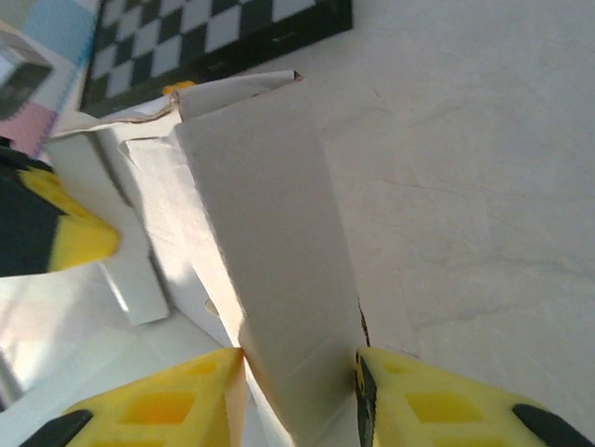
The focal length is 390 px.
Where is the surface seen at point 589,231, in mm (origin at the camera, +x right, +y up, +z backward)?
(165, -4, -220)

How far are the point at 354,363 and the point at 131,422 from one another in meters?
0.05

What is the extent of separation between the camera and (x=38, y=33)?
593 millimetres

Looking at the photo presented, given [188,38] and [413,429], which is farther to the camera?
[188,38]

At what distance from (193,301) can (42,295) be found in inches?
15.05

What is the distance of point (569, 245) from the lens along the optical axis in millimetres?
223

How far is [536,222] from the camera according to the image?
23.4 cm

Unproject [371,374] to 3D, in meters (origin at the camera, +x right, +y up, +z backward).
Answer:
(0.014, -0.029, -0.076)

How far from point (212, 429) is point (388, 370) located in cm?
3.6

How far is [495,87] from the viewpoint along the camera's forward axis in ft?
0.87

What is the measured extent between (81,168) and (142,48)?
0.948 feet

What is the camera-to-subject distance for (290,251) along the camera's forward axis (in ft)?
0.26

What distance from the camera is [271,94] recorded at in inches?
2.81

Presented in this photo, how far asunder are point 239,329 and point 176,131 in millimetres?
45

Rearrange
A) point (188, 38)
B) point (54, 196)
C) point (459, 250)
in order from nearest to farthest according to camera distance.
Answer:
point (54, 196) → point (459, 250) → point (188, 38)

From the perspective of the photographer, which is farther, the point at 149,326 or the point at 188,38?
the point at 188,38

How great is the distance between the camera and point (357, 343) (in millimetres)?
97

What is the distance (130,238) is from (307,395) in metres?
0.18

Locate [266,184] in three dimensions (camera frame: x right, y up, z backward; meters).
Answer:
(-0.006, 0.007, -0.074)

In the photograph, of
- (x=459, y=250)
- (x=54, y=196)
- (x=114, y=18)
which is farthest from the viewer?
(x=114, y=18)

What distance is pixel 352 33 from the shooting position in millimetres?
342

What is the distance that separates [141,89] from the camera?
0.43 m

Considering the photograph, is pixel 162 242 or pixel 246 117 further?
pixel 162 242
